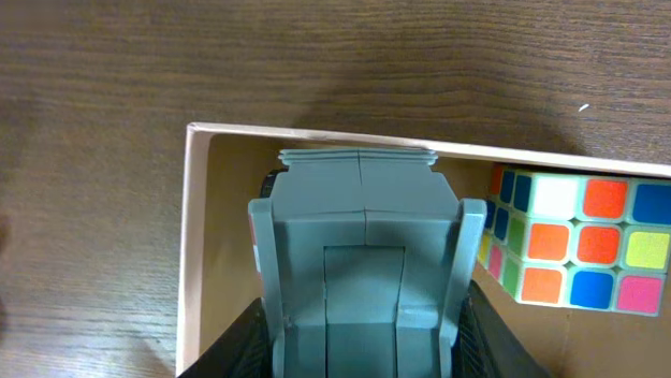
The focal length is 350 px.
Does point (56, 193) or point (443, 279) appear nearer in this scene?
point (443, 279)

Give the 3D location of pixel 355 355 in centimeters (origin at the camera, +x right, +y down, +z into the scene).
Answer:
(0.5, 4.0, 8.3)

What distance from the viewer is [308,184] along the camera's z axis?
85 millimetres

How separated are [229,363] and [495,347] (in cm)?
4.9

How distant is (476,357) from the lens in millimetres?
70

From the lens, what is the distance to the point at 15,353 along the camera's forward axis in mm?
251

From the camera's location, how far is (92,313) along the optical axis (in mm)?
240

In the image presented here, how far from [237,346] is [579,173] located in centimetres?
14.9

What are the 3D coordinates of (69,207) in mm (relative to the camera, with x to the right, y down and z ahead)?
(-183, 13, 235)

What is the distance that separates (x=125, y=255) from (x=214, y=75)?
0.442ft

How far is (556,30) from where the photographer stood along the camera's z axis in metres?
0.189

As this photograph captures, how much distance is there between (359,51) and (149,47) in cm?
13.2

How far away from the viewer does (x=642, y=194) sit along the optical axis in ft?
0.454

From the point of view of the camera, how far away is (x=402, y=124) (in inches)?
8.02

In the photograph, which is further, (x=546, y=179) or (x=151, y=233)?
(x=151, y=233)

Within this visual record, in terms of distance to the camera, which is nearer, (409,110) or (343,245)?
(343,245)

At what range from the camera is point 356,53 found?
203mm

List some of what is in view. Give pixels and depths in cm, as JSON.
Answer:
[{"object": "colour cube", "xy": [577, 238], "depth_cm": 14.5}]
